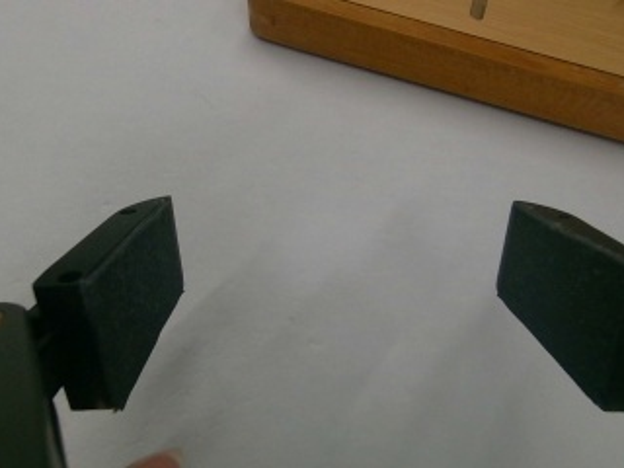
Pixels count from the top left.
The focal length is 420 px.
Operator: What is the distance between the camera and the spot at (x=424, y=406)?
A: 60 millimetres
B: 421 millimetres
C: 220 millimetres
D: 114 millimetres
Robot: D
Operator: Taking depth into account, what's the distance between the spot at (x=431, y=320) and the board at (x=502, y=67)?
A: 49 millimetres
B: 94 millimetres
Robot: B
Operator: How far from the camera would you say the board at (x=502, y=67) is?
A: 212 millimetres
B: 150 millimetres
Robot: B
Operator: The spot at (x=431, y=320) and the spot at (x=86, y=129): which is further from the camera?
A: the spot at (x=86, y=129)
B: the spot at (x=431, y=320)
Robot: A
Operator: Please determine whether the spot at (x=400, y=307) is closer to the camera than the spot at (x=621, y=22).
A: Yes
B: No
Robot: A
Operator: What's the camera's distance to the spot at (x=525, y=379)?
A: 56 millimetres
B: 120 millimetres
Robot: B
Operator: Give the depth of the spot at (x=287, y=244) relative to the camera.
A: 196 millimetres
B: 134 millimetres
Robot: B
